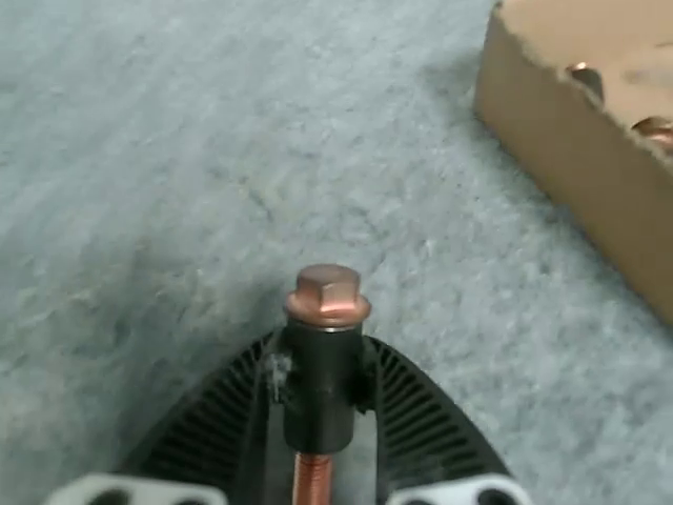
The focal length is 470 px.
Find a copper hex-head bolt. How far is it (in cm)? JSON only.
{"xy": [327, 296], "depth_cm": 10.3}
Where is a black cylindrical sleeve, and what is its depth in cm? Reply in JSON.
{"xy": [317, 395], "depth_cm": 10.7}
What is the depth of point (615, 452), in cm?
13.7
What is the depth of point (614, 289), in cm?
16.6
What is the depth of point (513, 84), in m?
0.184
